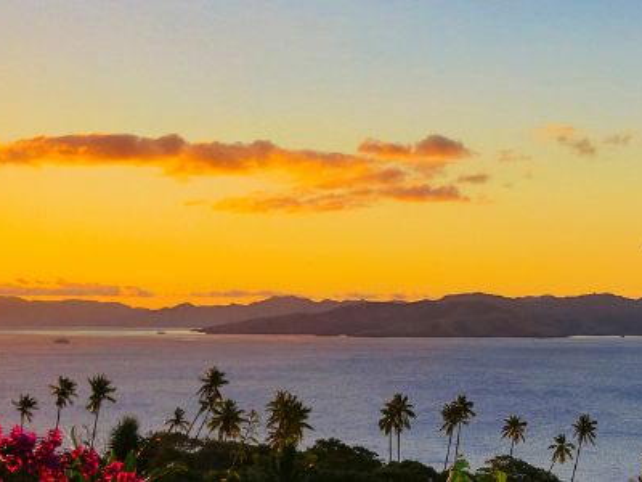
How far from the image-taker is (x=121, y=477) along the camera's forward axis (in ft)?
32.0

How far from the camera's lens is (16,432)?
9.87 m

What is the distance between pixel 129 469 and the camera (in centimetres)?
1145

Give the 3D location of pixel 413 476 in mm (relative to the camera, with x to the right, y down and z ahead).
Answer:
(6600, 16799, 73455)

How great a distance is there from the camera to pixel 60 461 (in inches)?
402

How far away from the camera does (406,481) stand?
72.0 metres

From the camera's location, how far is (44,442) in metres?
10.2

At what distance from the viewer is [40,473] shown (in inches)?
401

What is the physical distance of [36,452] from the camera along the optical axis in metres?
10.2

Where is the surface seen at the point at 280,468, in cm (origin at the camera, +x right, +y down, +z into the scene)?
(-88, 506, 2334)

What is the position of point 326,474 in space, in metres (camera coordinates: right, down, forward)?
(0.43, 15.07, 67.17)

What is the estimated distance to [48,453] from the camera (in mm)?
10113
